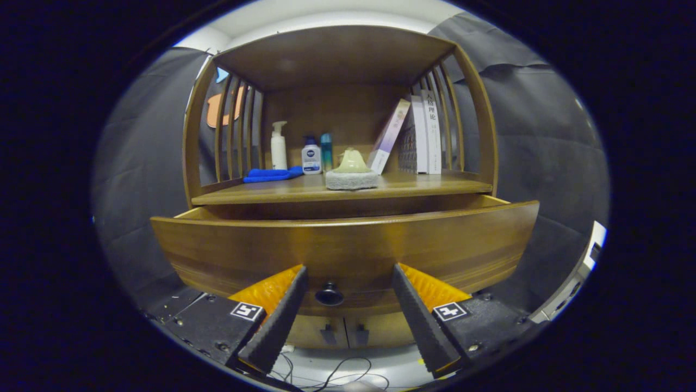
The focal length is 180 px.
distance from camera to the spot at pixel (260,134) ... 0.490 meters.
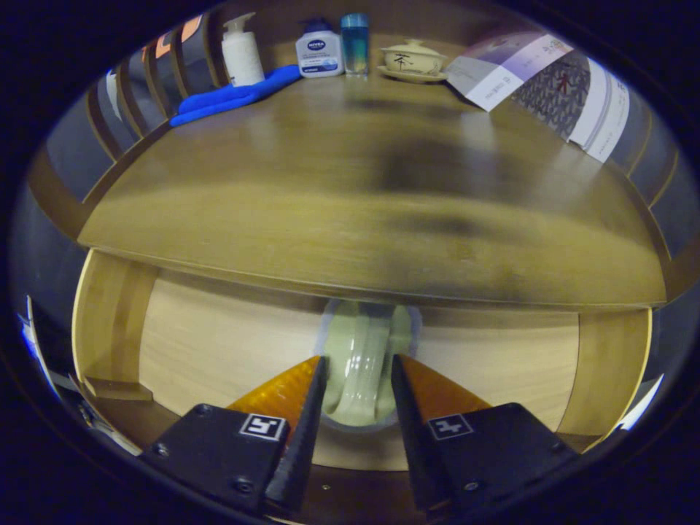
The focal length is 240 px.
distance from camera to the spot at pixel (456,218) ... 0.080 meters.
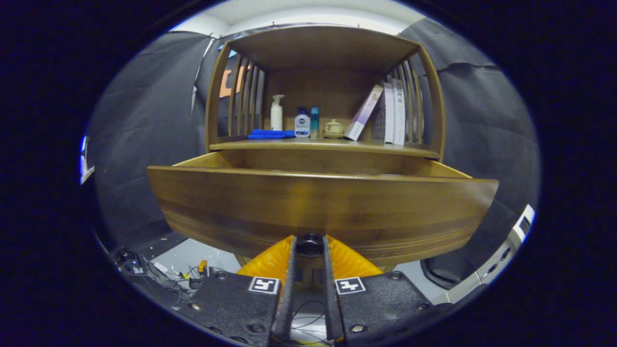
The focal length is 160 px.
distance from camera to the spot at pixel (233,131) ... 0.418 meters.
